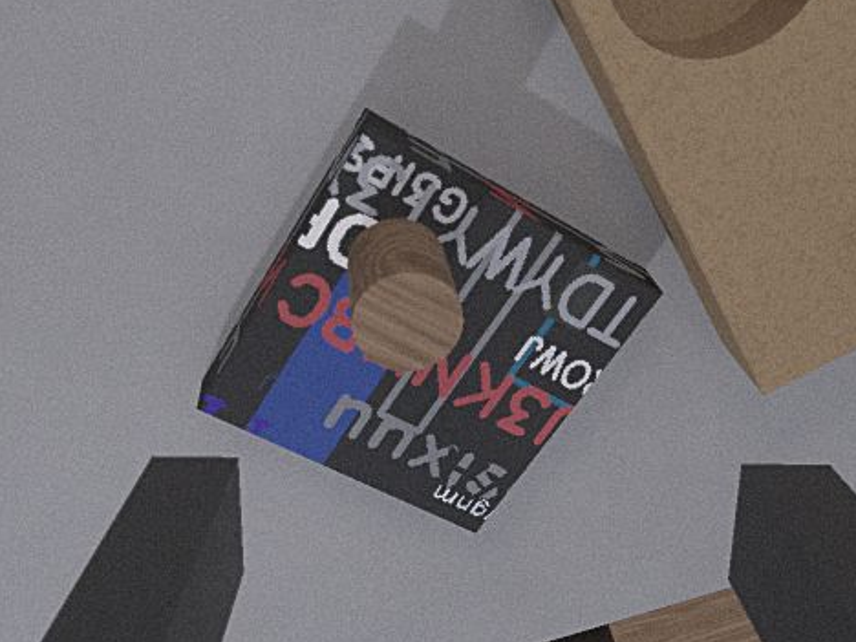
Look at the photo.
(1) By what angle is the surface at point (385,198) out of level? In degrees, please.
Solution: 0
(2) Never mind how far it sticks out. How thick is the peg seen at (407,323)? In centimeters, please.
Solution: 1.9
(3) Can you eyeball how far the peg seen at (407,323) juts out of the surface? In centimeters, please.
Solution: 2.4
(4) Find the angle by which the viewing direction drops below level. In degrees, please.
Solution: 62
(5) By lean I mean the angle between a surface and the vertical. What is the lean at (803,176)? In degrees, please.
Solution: 90
